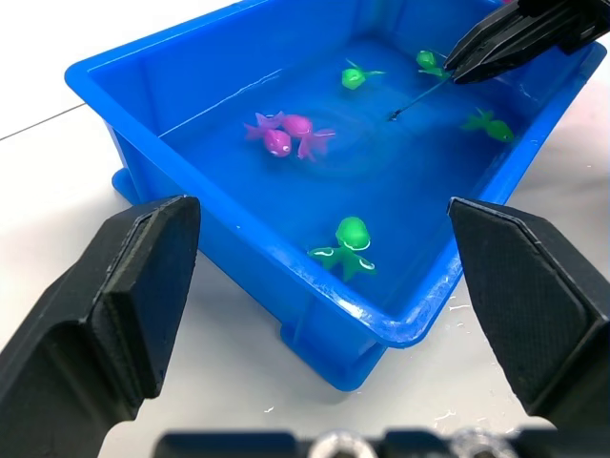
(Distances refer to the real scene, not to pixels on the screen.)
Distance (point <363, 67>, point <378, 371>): 23.8 centimetres
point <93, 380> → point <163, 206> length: 3.4 centimetres
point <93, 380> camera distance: 6.0 centimetres
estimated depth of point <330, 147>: 25.3 centimetres
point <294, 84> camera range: 27.6 centimetres
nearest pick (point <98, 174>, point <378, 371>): point <378, 371>
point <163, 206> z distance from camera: 7.6 centimetres
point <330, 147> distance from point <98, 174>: 15.0 centimetres
